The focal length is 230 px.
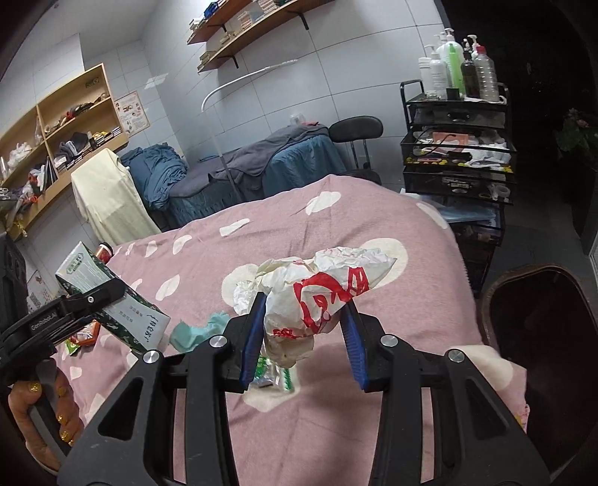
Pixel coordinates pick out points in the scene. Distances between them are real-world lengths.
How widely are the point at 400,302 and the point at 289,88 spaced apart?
1496 mm

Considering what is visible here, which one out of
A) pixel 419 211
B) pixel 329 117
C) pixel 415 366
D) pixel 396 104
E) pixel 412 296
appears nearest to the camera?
pixel 415 366

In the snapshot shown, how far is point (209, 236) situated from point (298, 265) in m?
0.43

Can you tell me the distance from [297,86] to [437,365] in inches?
60.49

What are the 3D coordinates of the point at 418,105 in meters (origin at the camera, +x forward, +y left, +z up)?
(0.549, -0.352, 0.414)

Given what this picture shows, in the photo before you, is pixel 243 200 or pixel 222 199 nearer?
pixel 243 200

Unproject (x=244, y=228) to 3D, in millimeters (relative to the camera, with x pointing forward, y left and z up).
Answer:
(431, 112, 25)

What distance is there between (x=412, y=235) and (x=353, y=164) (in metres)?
1.13

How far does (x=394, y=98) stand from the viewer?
950 millimetres

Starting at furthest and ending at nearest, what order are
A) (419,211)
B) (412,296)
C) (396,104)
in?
(396,104), (419,211), (412,296)

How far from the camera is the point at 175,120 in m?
2.26

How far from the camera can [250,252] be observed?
1.185 feet

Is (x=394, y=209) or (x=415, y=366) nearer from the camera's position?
(x=415, y=366)

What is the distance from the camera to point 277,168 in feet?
3.08

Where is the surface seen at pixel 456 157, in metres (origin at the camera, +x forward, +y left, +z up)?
(0.456, -0.384, 0.211)

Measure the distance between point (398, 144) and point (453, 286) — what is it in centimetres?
113.9

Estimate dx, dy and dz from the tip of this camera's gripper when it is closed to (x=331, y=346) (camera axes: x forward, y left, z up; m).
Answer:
(0.060, -0.024, -0.057)

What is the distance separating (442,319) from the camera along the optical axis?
0.547 ft

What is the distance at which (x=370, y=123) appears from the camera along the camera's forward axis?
1.03 m

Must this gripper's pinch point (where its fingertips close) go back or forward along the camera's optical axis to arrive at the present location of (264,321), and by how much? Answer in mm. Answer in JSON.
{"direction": "back", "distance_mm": 25}

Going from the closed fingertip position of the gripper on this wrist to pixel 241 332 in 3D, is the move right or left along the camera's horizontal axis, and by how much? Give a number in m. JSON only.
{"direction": "left", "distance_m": 0.026}

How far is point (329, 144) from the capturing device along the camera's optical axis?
1.15 m

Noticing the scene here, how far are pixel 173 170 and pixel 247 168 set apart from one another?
124.2 cm

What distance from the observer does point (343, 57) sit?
93.4cm

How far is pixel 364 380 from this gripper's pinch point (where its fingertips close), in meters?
0.07

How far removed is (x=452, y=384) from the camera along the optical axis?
0.169 feet

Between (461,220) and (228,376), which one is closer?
(228,376)
